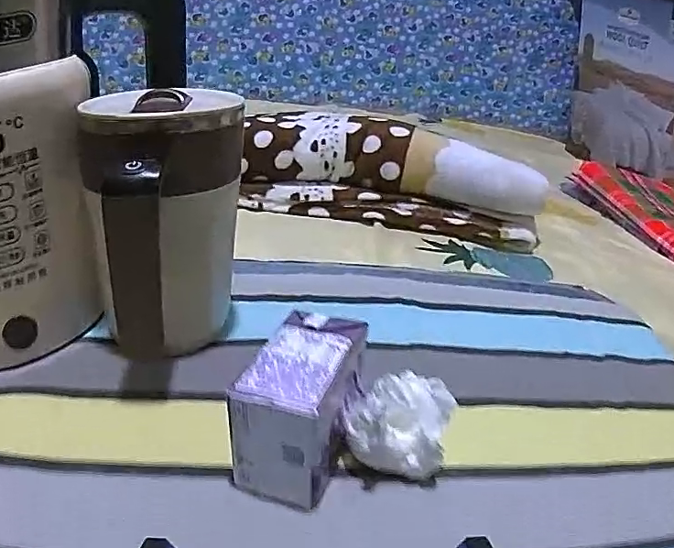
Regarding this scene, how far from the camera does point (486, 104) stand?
1446 mm

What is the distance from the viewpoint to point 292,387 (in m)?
0.203

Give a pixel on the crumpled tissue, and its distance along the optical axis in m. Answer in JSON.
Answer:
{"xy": [401, 422], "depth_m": 0.229}

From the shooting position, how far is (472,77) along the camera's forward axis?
4.609ft

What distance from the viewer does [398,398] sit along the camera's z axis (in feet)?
0.767

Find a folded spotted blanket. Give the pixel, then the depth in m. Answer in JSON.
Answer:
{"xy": [381, 171], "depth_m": 0.723}

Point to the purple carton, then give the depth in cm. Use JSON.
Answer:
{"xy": [294, 410], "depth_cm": 19.6}

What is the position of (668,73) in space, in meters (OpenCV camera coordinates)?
(0.722, -0.488, 1.051)

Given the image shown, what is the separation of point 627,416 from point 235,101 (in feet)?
0.921

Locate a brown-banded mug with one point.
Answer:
[163,216]

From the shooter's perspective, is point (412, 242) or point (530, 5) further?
point (530, 5)

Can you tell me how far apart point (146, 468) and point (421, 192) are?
57.6 cm

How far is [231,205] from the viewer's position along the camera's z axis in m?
0.293

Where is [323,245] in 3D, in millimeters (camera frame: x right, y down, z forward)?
(-15, -33, 646)

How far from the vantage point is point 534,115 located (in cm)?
147.4

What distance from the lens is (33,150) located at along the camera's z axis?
0.248 meters

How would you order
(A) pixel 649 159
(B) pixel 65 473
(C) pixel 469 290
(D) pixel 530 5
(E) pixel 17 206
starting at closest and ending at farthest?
(B) pixel 65 473, (E) pixel 17 206, (C) pixel 469 290, (A) pixel 649 159, (D) pixel 530 5

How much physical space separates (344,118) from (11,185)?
55.5 cm

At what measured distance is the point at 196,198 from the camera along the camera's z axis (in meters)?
0.263

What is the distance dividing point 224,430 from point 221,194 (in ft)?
0.380
